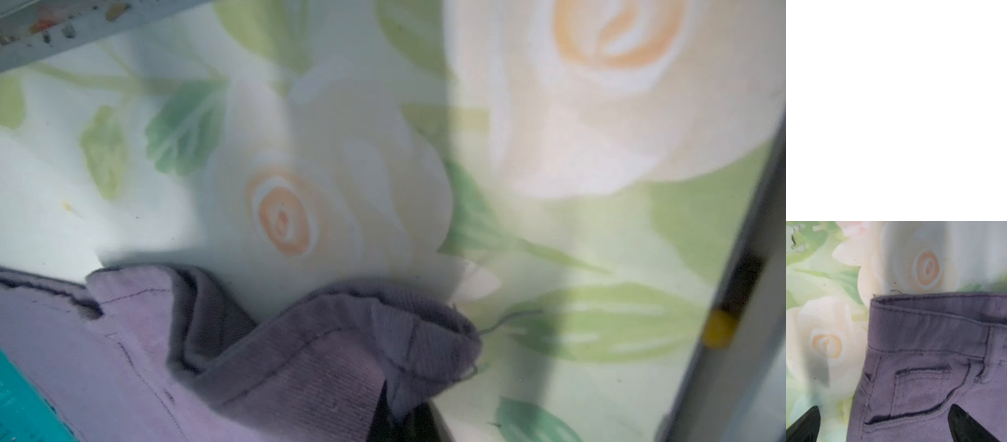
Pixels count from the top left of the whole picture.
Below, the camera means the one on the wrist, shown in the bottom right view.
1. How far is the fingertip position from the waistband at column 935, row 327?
~71mm
